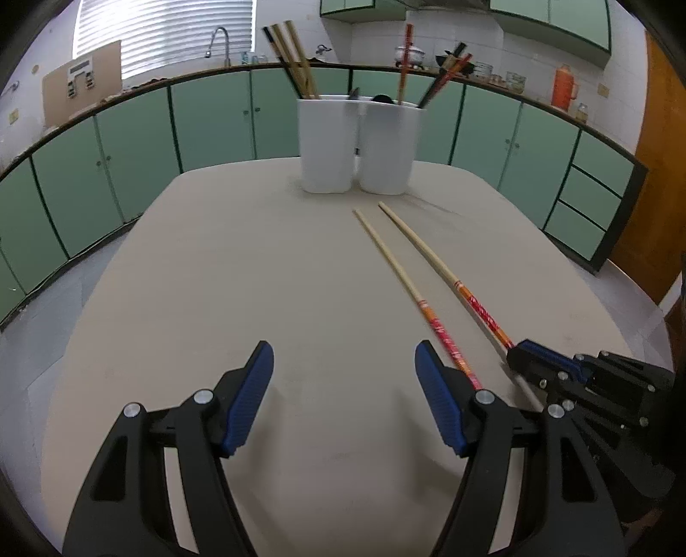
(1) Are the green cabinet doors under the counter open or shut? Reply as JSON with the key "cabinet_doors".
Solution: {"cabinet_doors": "shut"}
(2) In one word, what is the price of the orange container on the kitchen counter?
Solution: Unknown
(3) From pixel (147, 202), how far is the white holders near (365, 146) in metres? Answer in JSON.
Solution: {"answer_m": 1.466}
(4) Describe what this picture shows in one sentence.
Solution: A wrist or gripper camera looks over a pale table where two chopsticks with red-patterned ends lie in front of white holders filled with utensils, with another black gripper at the right and green kitchen cabinets behind.
